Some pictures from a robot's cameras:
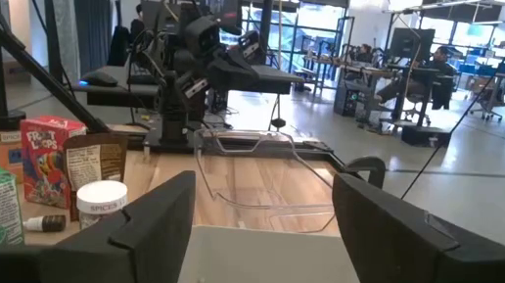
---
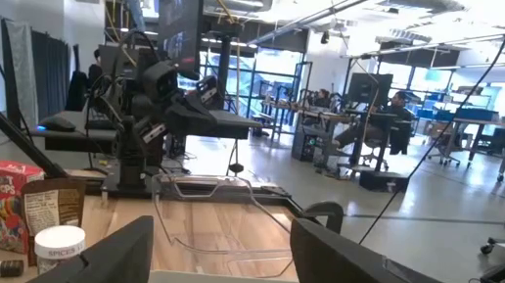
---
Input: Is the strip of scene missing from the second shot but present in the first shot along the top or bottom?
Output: bottom
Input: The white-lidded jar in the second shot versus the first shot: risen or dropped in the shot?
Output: dropped
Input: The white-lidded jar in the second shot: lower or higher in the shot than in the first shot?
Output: lower
